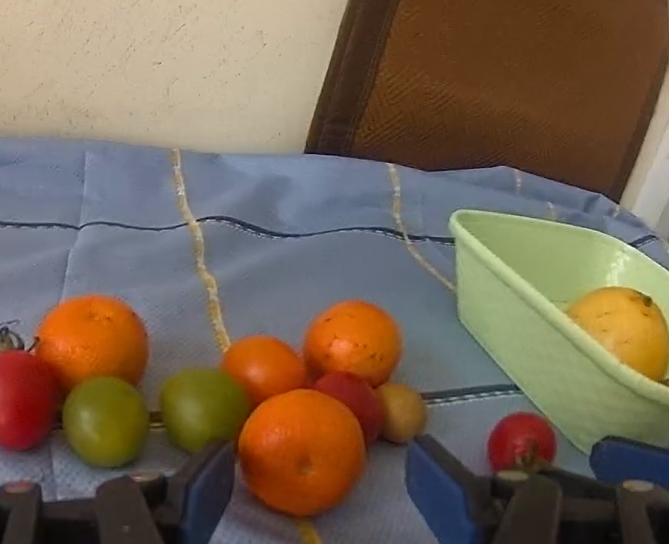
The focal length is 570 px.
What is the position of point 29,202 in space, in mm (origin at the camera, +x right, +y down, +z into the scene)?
(-183, -45, 310)

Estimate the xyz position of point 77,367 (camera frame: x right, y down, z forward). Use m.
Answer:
(-0.081, 0.029, 0.168)

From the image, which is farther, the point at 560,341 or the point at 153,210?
the point at 153,210

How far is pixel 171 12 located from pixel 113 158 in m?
0.108

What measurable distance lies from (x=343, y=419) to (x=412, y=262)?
0.695ft

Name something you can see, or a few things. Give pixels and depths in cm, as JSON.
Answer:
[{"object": "basket", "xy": [545, 356], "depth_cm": 24.0}]

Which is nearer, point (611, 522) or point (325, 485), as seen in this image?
point (611, 522)

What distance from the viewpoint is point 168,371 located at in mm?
209

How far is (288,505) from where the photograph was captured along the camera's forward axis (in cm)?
15.5

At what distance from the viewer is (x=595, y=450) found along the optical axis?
7.43 inches

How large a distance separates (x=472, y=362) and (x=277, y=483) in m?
0.149

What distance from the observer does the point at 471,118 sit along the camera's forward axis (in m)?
0.461

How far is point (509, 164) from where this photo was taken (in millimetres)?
502

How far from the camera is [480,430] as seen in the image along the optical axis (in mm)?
227

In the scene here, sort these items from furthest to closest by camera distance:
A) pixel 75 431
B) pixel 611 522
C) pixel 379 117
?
pixel 379 117
pixel 75 431
pixel 611 522

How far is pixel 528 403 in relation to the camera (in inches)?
10.03

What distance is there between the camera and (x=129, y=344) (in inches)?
7.17

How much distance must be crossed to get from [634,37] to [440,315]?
0.386 metres
